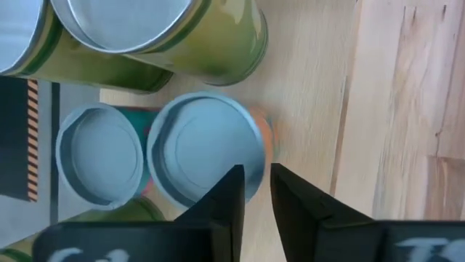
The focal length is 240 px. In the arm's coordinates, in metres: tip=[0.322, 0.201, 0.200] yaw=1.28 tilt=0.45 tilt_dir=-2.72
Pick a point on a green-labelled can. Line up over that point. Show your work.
Green-labelled can: pixel (104, 172)
Spot straight below the gripper: (256, 174)
Error right in the image ≈ -0.094 m
Error up in the image ≈ -0.004 m
Image right, in the arm's axes = (cos(yaw), sin(yaw)) = (cos(1.28), sin(1.28)) = (0.287, 0.958)
Image up, in the arm's axes = (-sin(yaw), cos(yaw)) = (-0.958, 0.287)
Move = error right * image right + error up * image up = -0.094 * (0.287, 0.958) + (-0.004) * (-0.958, 0.287) = (-0.023, -0.091) m
Goal = tip + move = (0.322, 0.201) + (-0.023, -0.091) = (0.299, 0.110) m
Length of the move = sqrt((-0.023)^2 + (-0.091)^2) = 0.094 m
Lined up already (within 0.02 m)? 0.094 >= 0.02, so no
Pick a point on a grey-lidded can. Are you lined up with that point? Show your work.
Grey-lidded can: pixel (212, 135)
Spot straight below the gripper: (256, 174)
Error right in the image ≈ -0.022 m
Error up in the image ≈ 0.018 m
Image right, in the arm's axes = (cos(yaw), sin(yaw)) = (cos(1.28), sin(1.28)) = (0.287, 0.958)
Image up, in the arm's axes = (-sin(yaw), cos(yaw)) = (-0.958, 0.287)
Move = error right * image right + error up * image up = -0.022 * (0.287, 0.958) + 0.018 * (-0.958, 0.287) = (-0.024, -0.016) m
Goal = tip + move = (0.322, 0.201) + (-0.024, -0.016) = (0.298, 0.185) m
Length of the move = sqrt((-0.024)^2 + (-0.016)^2) = 0.029 m
Lined up (within 0.02 m)? 0.029 >= 0.02, so no
